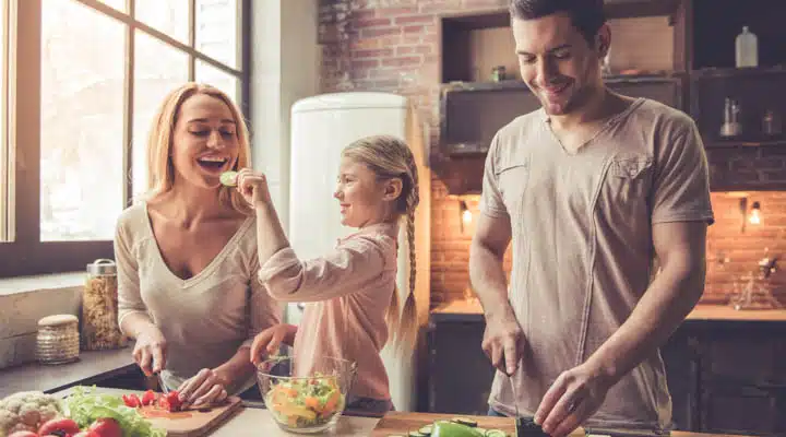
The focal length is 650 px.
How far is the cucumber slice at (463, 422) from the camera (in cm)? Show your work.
Opposite edges: (452, 419), (477, 425)
Actual span ≈ 4.7 cm
Span in the image = √((477 - 452)² + (425 - 419)²) = 26 px
Distance from the camera = focal length × actual span / span in the image = 650 × 4.7 / 26 = 117.5 cm
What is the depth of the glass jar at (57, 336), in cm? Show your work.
Opposite edges: (56, 314), (56, 364)
Actual span ≈ 15.1 cm
Span in the image = 364 - 314 = 50 px
Distance from the camera = focal length × actual span / span in the image = 650 × 15.1 / 50 = 196.3 cm
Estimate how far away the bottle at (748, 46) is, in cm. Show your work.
Opposite edges: (746, 25), (746, 67)
Actual span ≈ 21.9 cm
Span in the image = 67 - 25 = 42 px
Distance from the camera = focal length × actual span / span in the image = 650 × 21.9 / 42 = 338.9 cm
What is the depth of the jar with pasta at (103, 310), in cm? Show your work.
Opposite edges: (96, 259), (108, 348)
Actual span ≈ 30.2 cm
Span in the image = √((108 - 96)² + (348 - 259)²) = 90 px
Distance from the camera = focal length × actual span / span in the image = 650 × 30.2 / 90 = 218.1 cm
